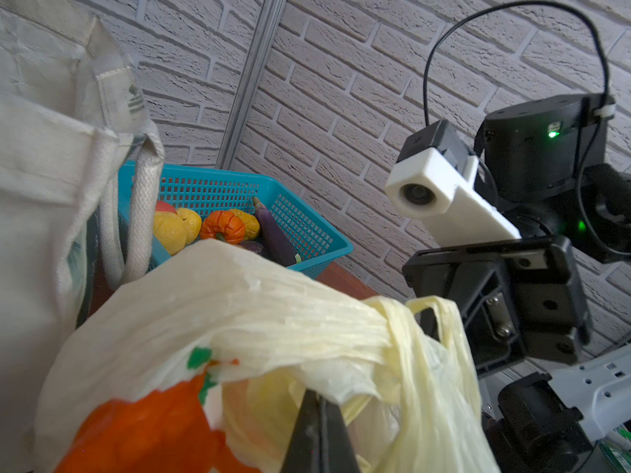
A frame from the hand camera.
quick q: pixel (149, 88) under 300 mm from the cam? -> no
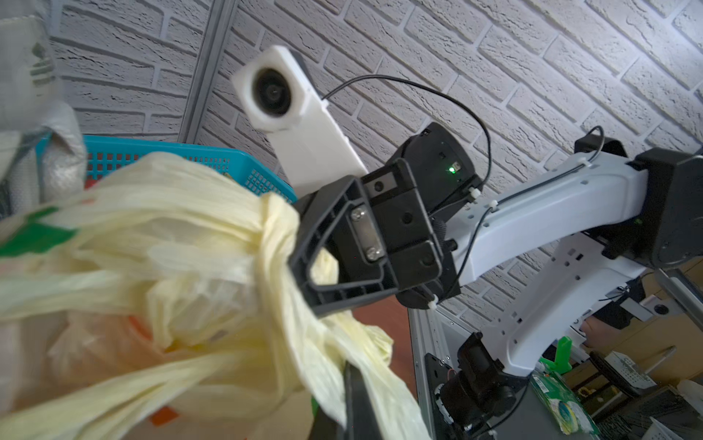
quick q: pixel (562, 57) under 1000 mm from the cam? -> yes
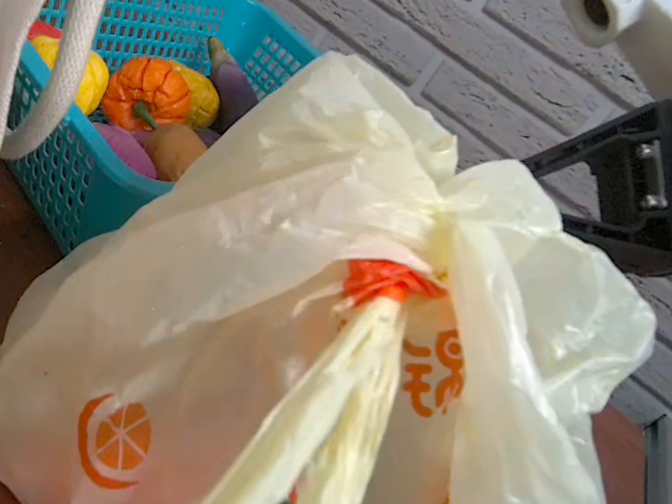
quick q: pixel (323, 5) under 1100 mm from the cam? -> yes
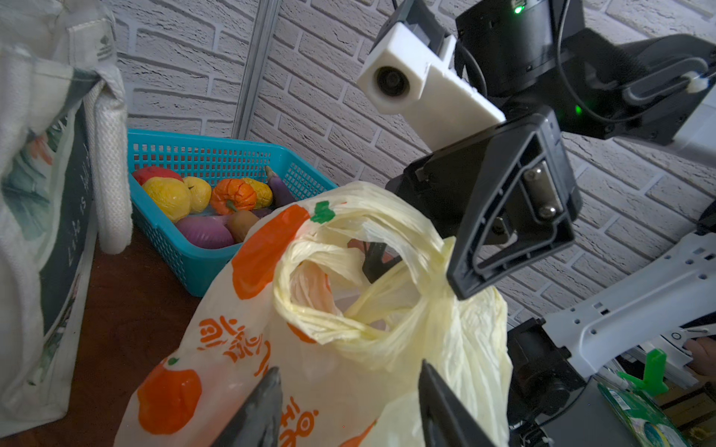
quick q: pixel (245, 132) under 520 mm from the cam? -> no
